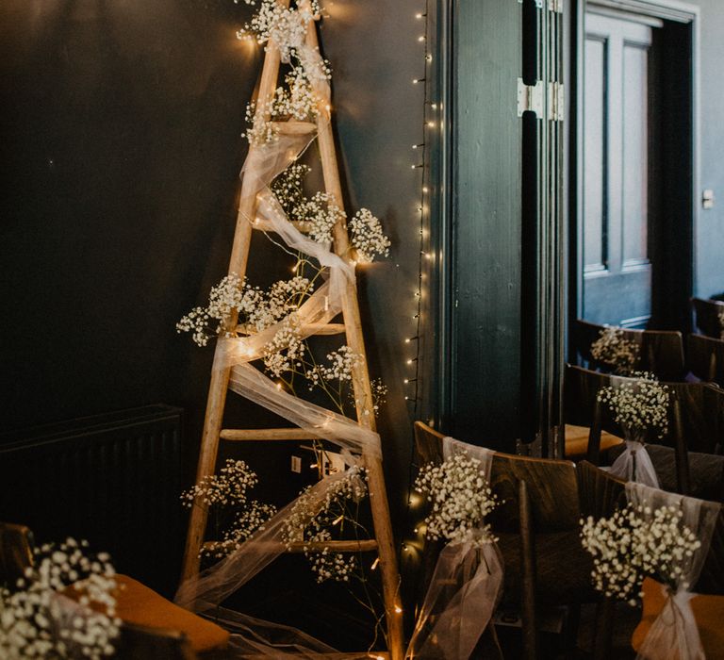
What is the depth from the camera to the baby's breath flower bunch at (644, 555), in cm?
189.2
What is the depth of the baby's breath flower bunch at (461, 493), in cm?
224.2
